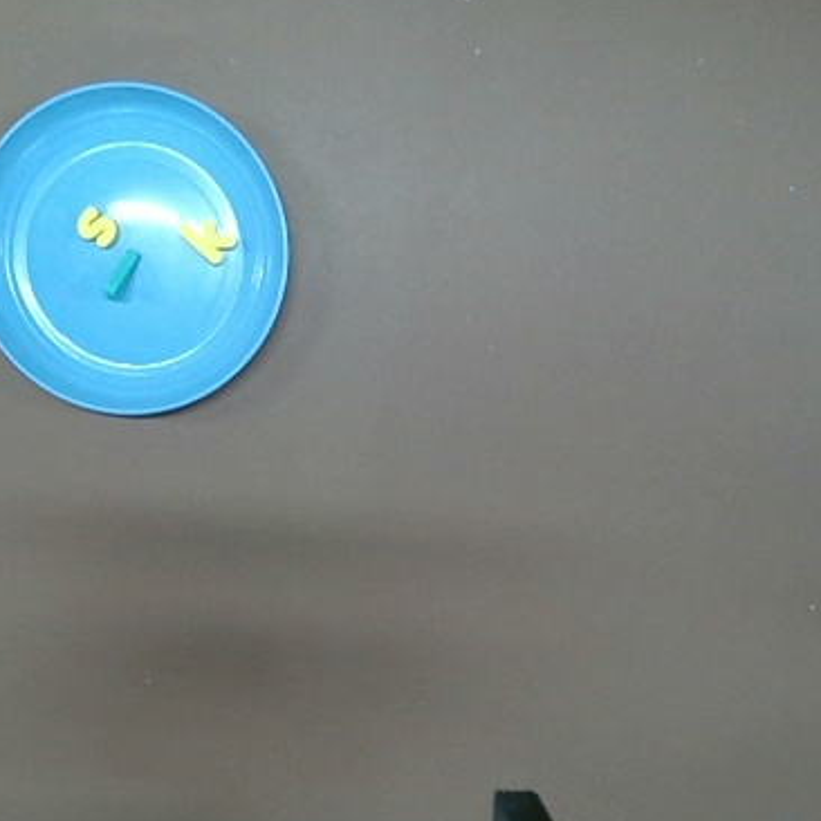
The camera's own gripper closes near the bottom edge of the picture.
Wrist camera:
In this image, how far are the gripper's fingertips from the blue plate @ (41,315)?
=> 44.8 cm
